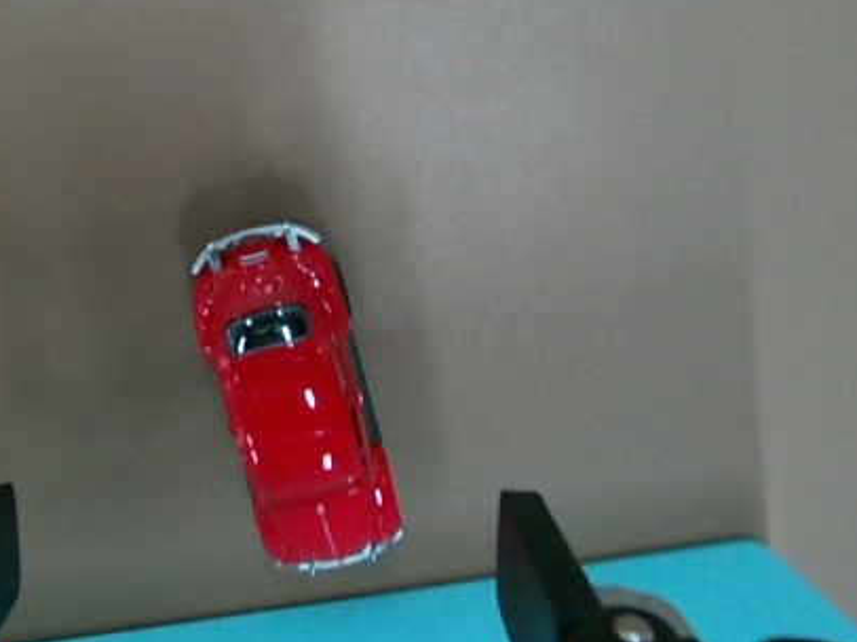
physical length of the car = 110 mm.
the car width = 42 mm.
